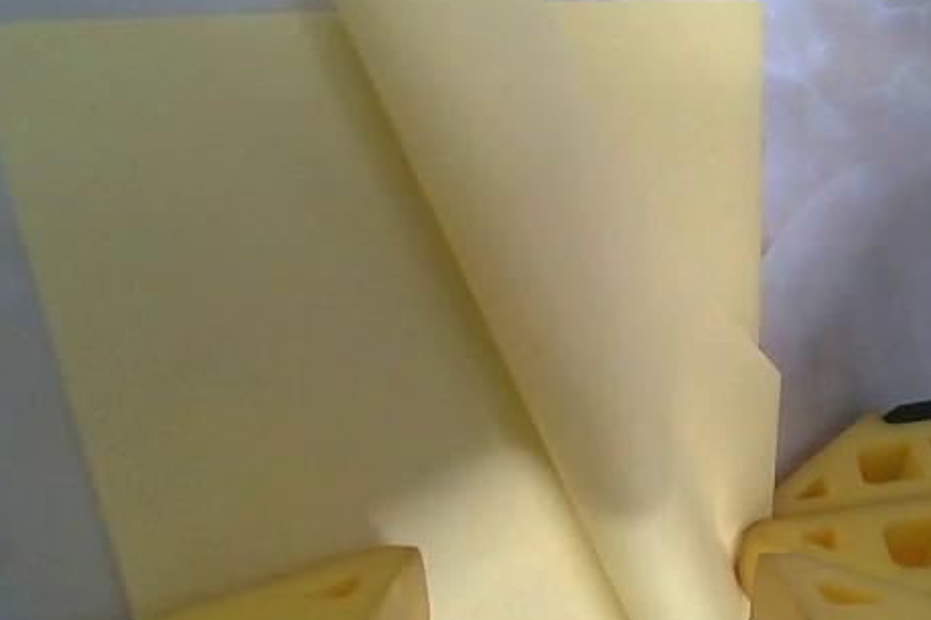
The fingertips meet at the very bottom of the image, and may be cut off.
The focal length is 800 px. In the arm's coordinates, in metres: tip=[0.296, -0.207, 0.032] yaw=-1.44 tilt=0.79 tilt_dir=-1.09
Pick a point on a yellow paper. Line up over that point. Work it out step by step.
Yellow paper: at (607, 329)
Going straight down, the gripper lands at: (495, 534)
Gap right in the picture ≈ 0.015 m
Gap up in the picture ≈ 0.027 m
Picture right, in the arm's axes = (cos(yaw), sin(yaw)) = (cos(-1.44), sin(-1.44)) = (0.130, -0.991)
Picture up, in the arm's axes = (-sin(yaw), cos(yaw)) = (0.991, 0.130)
Move = gap right · picture right + gap up · picture up = 0.015 · (0.130, -0.991) + 0.027 · (0.991, 0.130) = (0.029, -0.011) m
Goal = tip + move = (0.296, -0.207) + (0.029, -0.011) = (0.325, -0.218) m
Distance to move = √(0.029² + (-0.011)²) = 0.031 m
Lined up before moving (within 0.02 m)? 0.031 ≥ 0.02, so no
